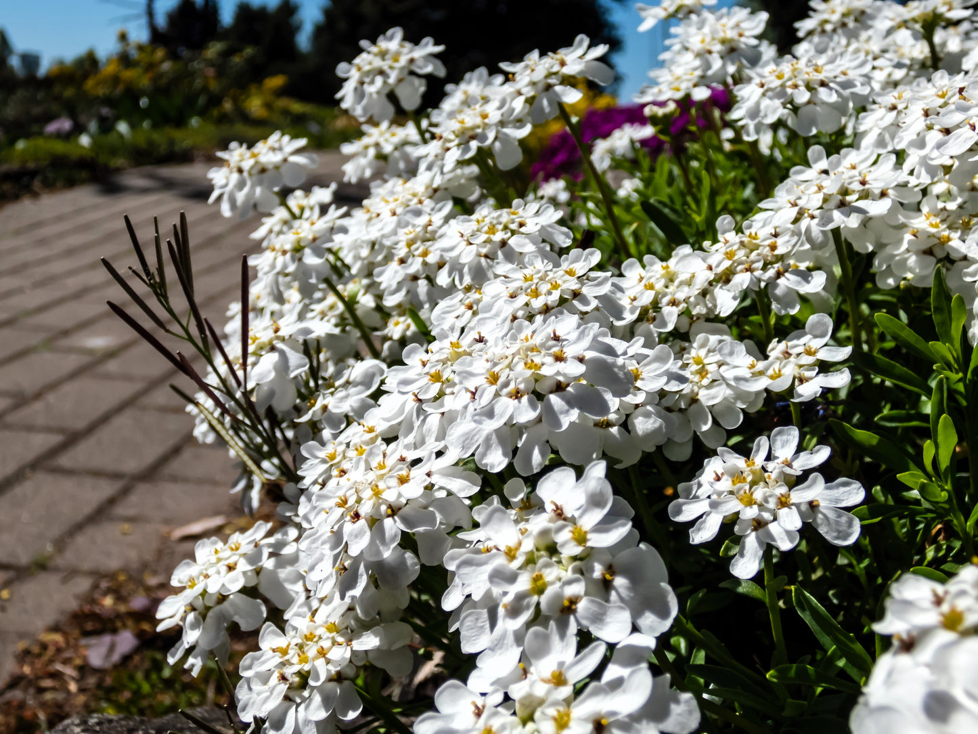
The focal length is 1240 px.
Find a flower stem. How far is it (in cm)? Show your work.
Pixel: (597, 181)
Endpoints: (562, 103), (634, 255)
Apparent size = √((634 - 562)² + (255 - 103)²) = 168 px
Real size ≈ 4.8 cm
Distance from the camera = focal length · real size / apparent size = 1240 · 4.8 / 168 = 35.4 cm
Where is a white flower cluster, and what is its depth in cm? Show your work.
Pixel: (767, 498)
Endpoints: (669, 506), (865, 492)
Apparent size = √((865 - 669)² + (506 - 492)²) = 196 px
Real size ≈ 4.0 cm
Distance from the camera = focal length · real size / apparent size = 1240 · 4.0 / 196 = 25.3 cm
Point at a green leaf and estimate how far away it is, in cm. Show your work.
Pixel: (832, 634)
Endpoints: (792, 588), (868, 674)
Apparent size = √((868 - 792)² + (674 - 588)²) = 115 px
Real size ≈ 2.3 cm
Distance from the camera = focal length · real size / apparent size = 1240 · 2.3 / 115 = 24.8 cm
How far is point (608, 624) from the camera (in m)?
0.231
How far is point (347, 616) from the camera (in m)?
0.277
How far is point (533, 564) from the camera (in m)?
0.240
